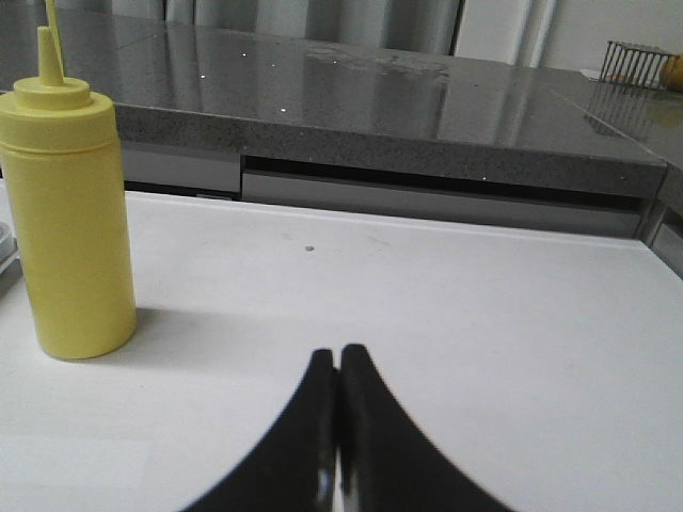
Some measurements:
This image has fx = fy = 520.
Compare the spot at pixel (591, 461) with the spot at pixel (397, 354): which one is closer to the camera? Answer: spot at pixel (591, 461)
I'm trying to tell which is farther from the camera, the spot at pixel (76, 132) or the spot at pixel (265, 358). Answer: spot at pixel (265, 358)
Estimate the distance that separates the spot at pixel (76, 132) and the spot at pixel (265, 358). [meters] Answer: 0.186
What is the distance between the camera and the spot at pixel (183, 428)? [meters] Answer: 0.306
What's the distance from my viewpoint to the spot at pixel (432, 195)? [meters] Answer: 0.588
Need depth of the spot at pixel (258, 212) from the camera. [meters] Answer: 0.567
